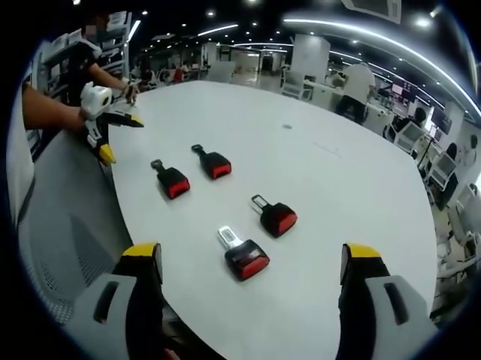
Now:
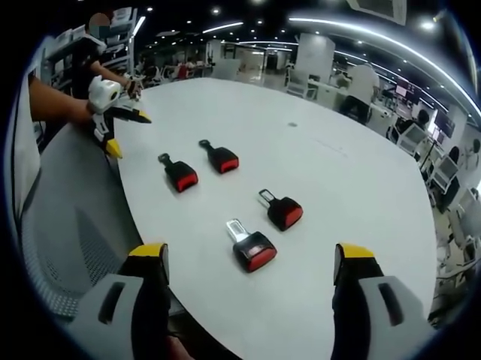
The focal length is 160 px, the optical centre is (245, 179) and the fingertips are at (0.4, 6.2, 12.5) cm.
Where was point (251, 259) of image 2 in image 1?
[243, 267]
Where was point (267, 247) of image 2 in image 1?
[260, 255]
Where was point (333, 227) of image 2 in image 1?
[329, 231]
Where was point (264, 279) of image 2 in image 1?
[257, 287]
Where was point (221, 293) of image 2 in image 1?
[214, 302]
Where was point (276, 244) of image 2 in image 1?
[269, 252]
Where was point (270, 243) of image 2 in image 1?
[262, 251]
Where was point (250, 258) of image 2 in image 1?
[242, 266]
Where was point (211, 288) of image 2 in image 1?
[204, 296]
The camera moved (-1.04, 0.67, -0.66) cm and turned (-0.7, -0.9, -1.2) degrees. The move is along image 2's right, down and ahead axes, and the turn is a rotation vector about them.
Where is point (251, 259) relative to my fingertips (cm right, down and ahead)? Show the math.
Match in image 1: (243, 267)
Lens distortion: too large to triangulate
Depth by eye ≈ 20.1 cm
Right of the camera ≈ 0.8 cm
Down from the camera ≈ 11.0 cm
From the fingertips = (right, down, depth) - fingertips = (0.8, 11.0, 20.1) - (0.4, 6.2, 12.5) = (0.4, 4.8, 7.6) cm
Would closing now pinch that exact spot? no
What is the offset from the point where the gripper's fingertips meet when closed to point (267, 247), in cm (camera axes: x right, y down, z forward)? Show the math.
Match in image 1: (260, 255)
Lens distortion: small
With the camera's turn undone = (260, 255) rotated by (0.7, 0.9, 1.2) degrees = (261, 253)
Disparity in x = 261 - 267 = -6 px, too small to triangulate
Depth by eye ≈ 21.5 cm
Right of the camera ≈ 3.2 cm
Down from the camera ≈ 9.8 cm
From the fingertips = (right, down, depth) - fingertips = (3.2, 9.8, 21.5) - (0.4, 6.2, 12.5) = (2.8, 3.6, 9.0) cm
Would closing now pinch that exact spot? no
